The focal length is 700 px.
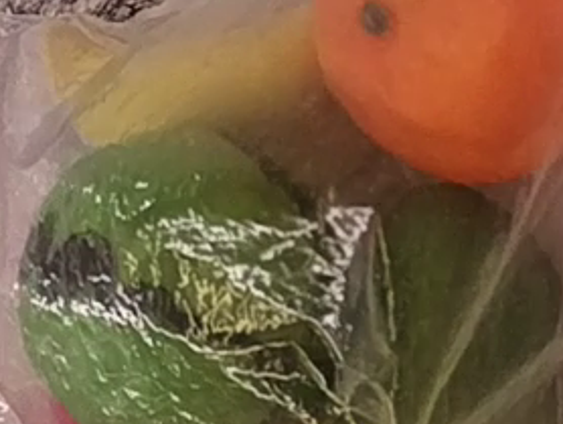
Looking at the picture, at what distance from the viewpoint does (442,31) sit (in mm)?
121

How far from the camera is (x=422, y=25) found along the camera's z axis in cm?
12.3

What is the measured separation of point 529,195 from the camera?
0.139 m

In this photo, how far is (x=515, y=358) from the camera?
5.39 inches

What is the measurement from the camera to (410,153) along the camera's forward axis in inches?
5.25
